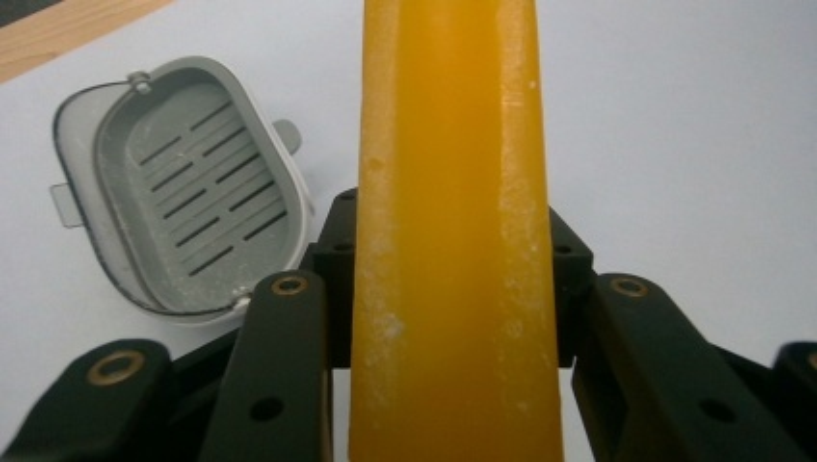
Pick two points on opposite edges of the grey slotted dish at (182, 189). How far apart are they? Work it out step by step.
Actual span ≈ 8.7 cm
Edges: (96, 253), (261, 118)
Span in pixels = √((261 - 96)² + (253 - 118)²) = 213 px
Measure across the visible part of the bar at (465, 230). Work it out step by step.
Actual span ≈ 3.5 cm
Edges: (357, 230), (550, 230)
Span in pixels = 550 - 357 = 193 px
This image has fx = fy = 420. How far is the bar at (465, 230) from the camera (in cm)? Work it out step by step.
Distance = focal length · actual span / span in pixels = 420 · 3.5 / 193 = 7.6 cm
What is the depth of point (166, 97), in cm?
21.0
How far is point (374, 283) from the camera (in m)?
0.074
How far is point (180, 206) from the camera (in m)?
0.201
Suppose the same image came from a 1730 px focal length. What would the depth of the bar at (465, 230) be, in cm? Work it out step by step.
Distance = focal length · actual span / span in pixels = 1730 · 3.5 / 193 = 31.4 cm
